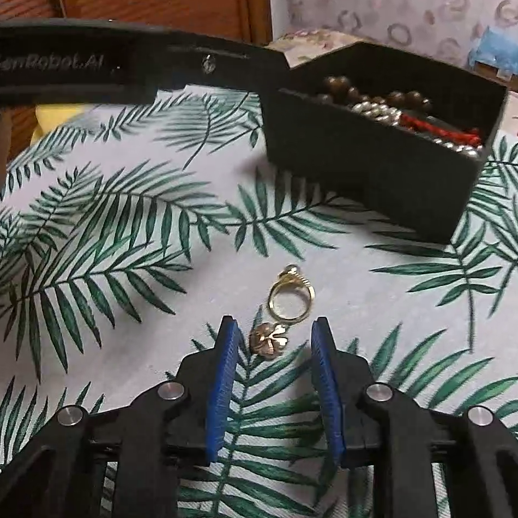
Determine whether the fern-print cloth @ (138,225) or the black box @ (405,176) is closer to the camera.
black box
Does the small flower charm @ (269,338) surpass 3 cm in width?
no
